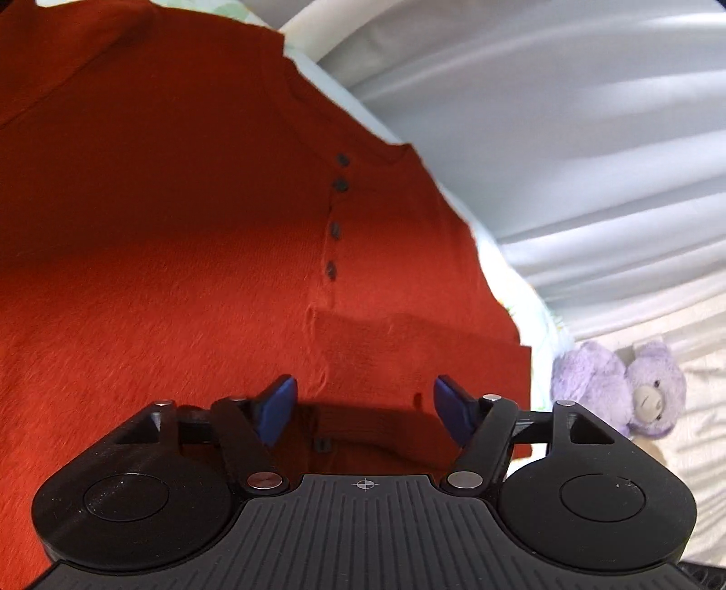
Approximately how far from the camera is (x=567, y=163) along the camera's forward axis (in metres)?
0.38

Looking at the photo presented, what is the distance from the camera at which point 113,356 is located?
103mm

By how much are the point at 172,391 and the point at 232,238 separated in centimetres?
8.0

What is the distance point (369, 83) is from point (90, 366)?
1.260ft

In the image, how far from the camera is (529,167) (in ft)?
1.34

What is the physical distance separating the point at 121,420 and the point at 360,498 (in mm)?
101

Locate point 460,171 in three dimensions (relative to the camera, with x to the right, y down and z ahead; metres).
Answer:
(0.139, -0.185, 0.443)

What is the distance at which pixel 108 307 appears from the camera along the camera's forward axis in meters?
0.11

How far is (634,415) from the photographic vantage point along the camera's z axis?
1.609 feet

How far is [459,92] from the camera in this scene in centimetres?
32.9

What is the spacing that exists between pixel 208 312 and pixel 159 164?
7.9 centimetres

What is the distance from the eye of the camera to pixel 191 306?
5.31 inches

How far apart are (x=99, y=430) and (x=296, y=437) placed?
3.69 inches

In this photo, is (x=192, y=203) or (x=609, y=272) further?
(x=609, y=272)

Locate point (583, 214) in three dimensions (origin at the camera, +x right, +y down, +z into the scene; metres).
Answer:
(0.355, -0.141, 0.447)

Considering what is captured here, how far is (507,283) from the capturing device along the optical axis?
474mm

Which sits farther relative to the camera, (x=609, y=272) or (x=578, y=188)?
(x=609, y=272)

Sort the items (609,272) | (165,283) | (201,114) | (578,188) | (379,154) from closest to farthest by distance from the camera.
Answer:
(165,283)
(201,114)
(379,154)
(578,188)
(609,272)

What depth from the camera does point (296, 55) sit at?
256mm

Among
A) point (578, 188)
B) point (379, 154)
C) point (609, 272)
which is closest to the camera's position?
point (379, 154)

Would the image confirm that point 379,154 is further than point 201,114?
Yes

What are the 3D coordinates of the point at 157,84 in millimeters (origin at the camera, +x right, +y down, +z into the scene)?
(-115, -122, 134)

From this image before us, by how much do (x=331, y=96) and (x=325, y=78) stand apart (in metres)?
0.03
